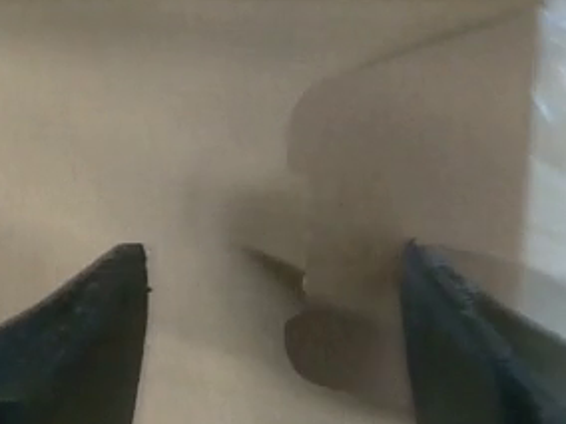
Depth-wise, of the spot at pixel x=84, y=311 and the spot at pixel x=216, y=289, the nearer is the spot at pixel x=84, y=311.
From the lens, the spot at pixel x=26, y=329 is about 10.1 cm away.
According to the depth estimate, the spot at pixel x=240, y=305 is 17.6 cm from the camera.
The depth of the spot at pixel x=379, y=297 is 16.6 cm.
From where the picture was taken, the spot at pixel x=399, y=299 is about 15.4 cm away.
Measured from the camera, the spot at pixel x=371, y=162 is 15.9 cm away.
